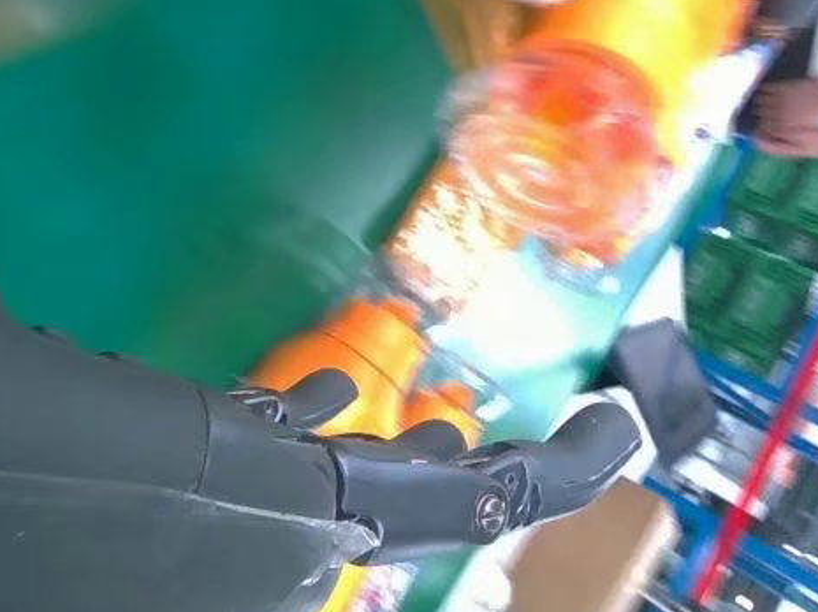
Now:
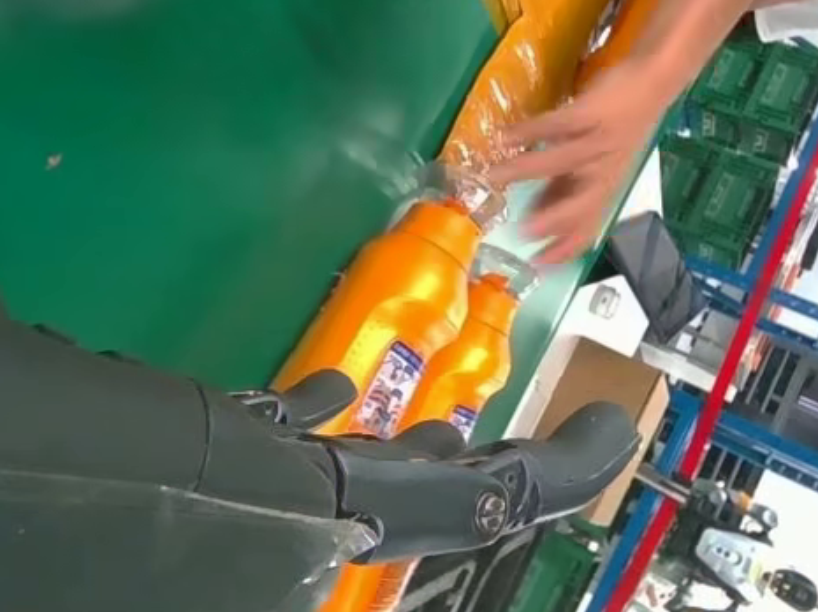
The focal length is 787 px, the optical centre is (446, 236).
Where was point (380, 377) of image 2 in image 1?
hidden
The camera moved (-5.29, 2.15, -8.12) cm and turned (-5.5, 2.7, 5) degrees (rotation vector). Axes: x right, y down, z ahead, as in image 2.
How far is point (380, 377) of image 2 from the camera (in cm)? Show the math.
In image 1: hidden, so can't triangulate
Depth ≈ 47.2 cm
